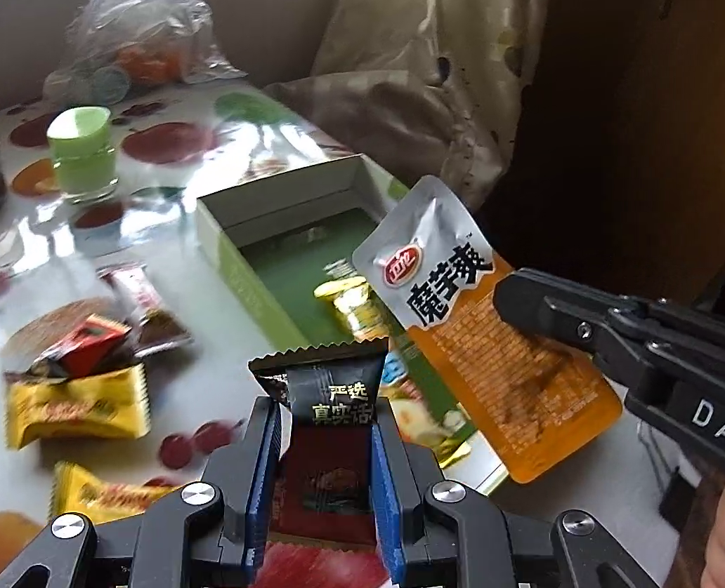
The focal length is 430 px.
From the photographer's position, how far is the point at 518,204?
0.898 meters

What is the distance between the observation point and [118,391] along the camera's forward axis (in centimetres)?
18.6

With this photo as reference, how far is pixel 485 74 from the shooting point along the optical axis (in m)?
0.602

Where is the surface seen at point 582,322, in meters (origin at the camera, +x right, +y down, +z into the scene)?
(0.069, 0.009, 0.123)

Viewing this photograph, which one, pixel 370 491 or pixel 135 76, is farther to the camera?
pixel 135 76

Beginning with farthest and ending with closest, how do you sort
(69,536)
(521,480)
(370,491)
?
(521,480) > (370,491) > (69,536)

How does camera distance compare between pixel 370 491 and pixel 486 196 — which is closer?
pixel 370 491

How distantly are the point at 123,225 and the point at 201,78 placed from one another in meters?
0.251

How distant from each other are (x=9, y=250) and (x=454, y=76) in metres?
0.606

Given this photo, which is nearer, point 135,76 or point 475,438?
point 475,438

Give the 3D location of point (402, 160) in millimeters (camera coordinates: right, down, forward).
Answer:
(65, -211, 661)

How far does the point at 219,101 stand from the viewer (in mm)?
438

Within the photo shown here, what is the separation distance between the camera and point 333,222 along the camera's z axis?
329mm

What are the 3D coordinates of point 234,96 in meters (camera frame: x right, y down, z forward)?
(-0.144, -0.233, 0.452)

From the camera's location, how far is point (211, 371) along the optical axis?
0.225m

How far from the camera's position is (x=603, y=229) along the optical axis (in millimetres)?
843

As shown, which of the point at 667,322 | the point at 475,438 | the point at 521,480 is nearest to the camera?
the point at 667,322

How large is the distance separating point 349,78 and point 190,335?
557mm

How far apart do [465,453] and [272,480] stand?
5.49 inches

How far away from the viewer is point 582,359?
14.4cm

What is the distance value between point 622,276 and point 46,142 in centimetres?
104.3

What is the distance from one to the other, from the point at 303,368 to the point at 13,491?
0.177 meters

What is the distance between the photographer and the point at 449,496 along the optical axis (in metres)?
0.078
